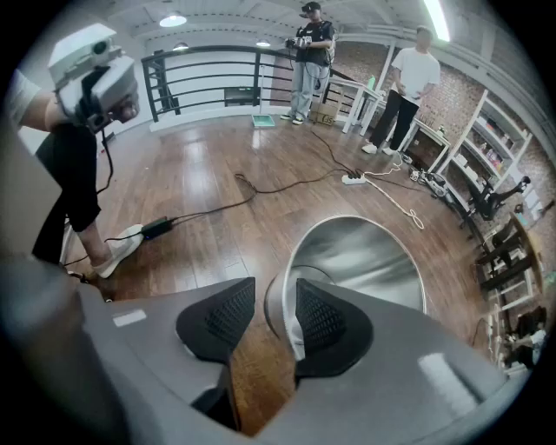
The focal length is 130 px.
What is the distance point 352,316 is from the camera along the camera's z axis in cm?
4.9

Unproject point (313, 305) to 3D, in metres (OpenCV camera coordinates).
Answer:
(0.023, 0.057, 0.076)

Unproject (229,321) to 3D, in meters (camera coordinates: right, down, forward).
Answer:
(-0.031, 0.065, 0.068)

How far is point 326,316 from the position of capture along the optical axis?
0.06 m

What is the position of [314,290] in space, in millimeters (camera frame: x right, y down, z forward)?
(24, 47, 78)

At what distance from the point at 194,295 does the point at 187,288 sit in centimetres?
39.8

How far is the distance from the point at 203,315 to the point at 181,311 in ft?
0.04

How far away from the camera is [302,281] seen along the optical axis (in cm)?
9.7

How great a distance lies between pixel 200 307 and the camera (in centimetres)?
5.1

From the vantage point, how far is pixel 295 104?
134.1 cm

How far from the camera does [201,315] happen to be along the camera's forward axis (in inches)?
1.88

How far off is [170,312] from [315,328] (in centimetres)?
8.4

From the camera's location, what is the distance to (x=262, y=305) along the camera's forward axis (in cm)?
34.5

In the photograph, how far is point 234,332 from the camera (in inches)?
2.86

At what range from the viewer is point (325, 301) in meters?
0.07
